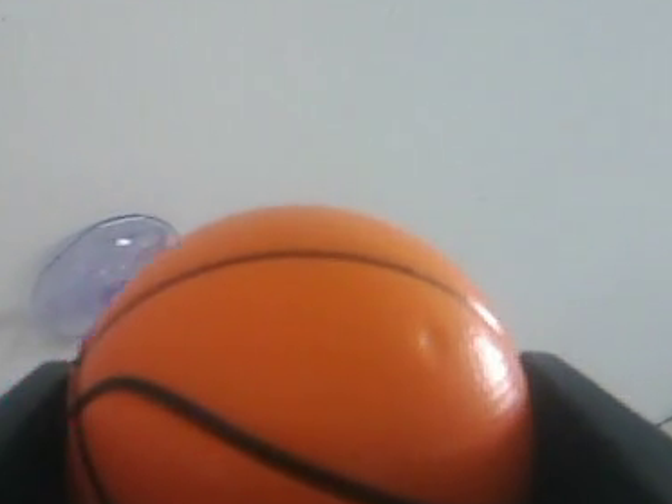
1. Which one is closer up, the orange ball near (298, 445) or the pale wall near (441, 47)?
orange ball
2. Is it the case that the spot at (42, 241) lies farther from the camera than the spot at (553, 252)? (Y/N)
N.
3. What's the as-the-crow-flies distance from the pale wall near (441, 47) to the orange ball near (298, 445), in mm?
152
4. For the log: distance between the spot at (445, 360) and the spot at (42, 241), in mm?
113
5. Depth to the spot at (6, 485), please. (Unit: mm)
89
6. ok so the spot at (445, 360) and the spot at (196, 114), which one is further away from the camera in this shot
spot at (196, 114)
